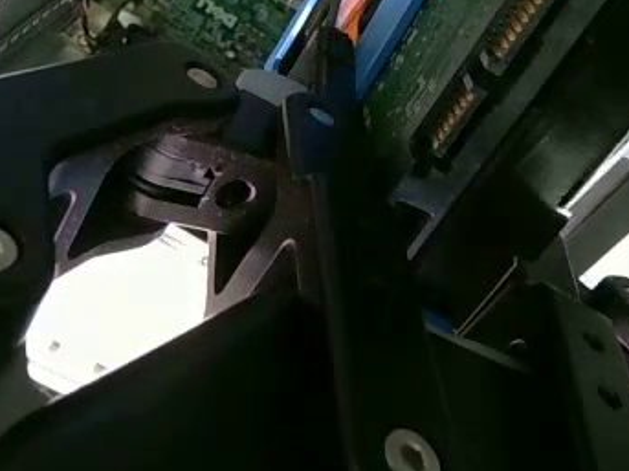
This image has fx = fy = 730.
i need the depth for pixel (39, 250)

7.3 cm

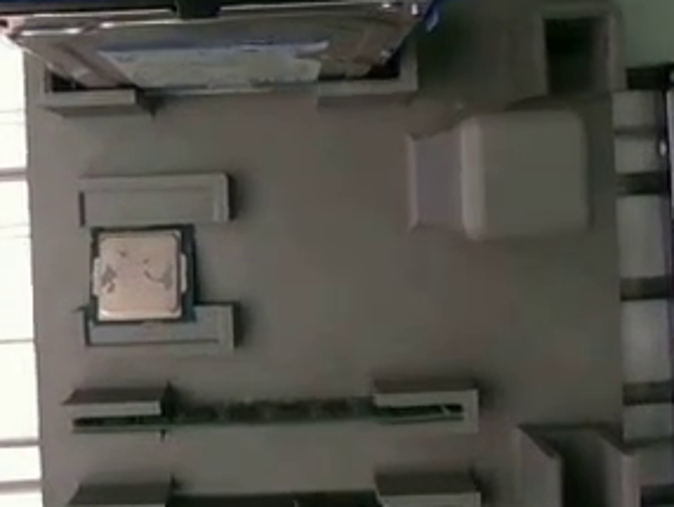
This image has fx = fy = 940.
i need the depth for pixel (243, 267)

34.4 cm

